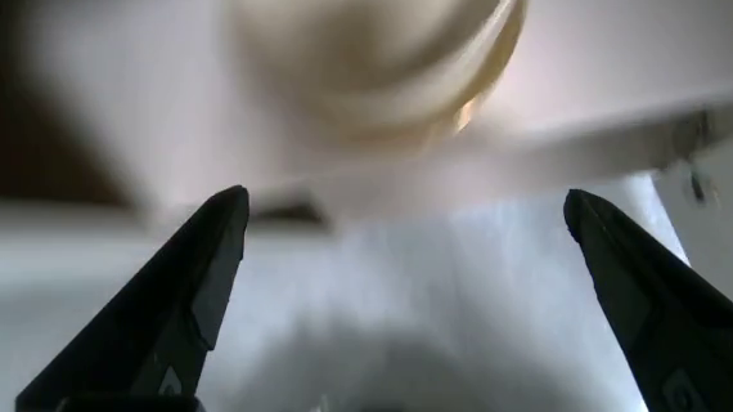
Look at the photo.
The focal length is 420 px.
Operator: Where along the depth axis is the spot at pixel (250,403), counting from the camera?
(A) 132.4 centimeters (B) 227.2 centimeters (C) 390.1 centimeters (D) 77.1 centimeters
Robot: D
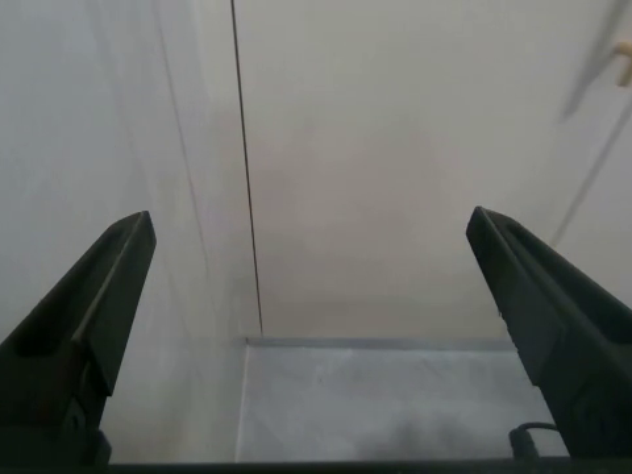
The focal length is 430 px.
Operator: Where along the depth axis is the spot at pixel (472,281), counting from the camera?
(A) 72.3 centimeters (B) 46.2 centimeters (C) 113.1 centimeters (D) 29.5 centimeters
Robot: A
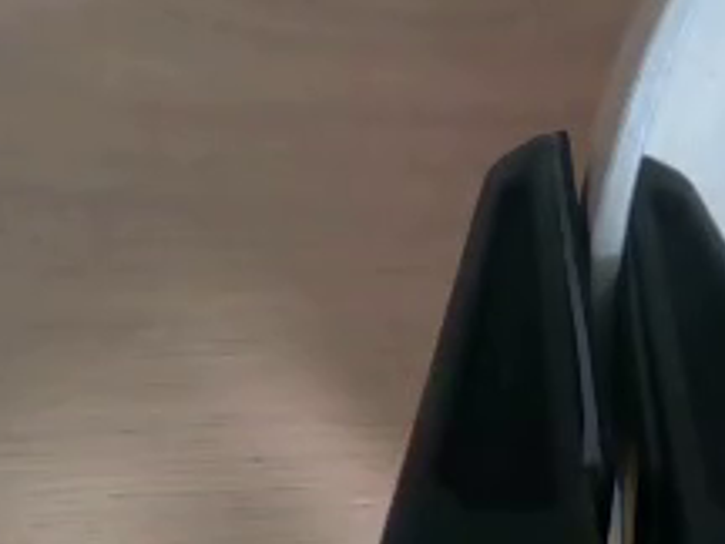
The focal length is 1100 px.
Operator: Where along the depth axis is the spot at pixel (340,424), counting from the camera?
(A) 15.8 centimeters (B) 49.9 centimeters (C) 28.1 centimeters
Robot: A
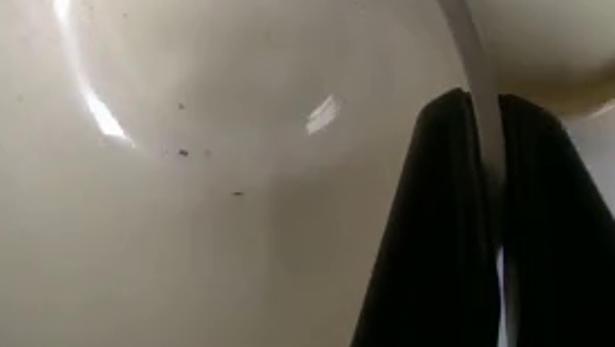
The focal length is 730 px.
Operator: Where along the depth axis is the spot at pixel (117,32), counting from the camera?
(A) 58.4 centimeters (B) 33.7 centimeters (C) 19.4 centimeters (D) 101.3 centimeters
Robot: C
